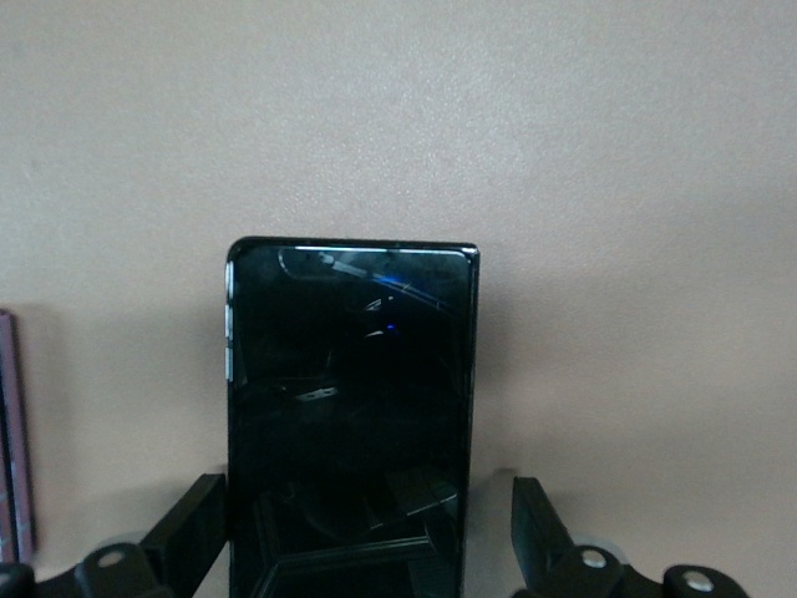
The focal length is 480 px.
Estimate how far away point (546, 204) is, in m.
0.141
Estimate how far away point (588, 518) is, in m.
0.154
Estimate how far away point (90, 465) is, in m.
0.150
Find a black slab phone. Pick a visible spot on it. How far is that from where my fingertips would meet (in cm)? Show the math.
Where the fingertips would meet: pixel (372, 487), depth ≈ 16.4 cm
Black slab phone: pixel (353, 333), depth ≈ 13.2 cm
Forward = object depth - fingertip depth = 13.2 - 16.4 = -3.2 cm
Right of the fingertips ≈ -0.3 cm
Down from the fingertips ≈ -5.4 cm
Distance = √(forward² + right² + down²) = √((-3.2)² + (-0.3)² + (-5.4)²) = 6.3 cm
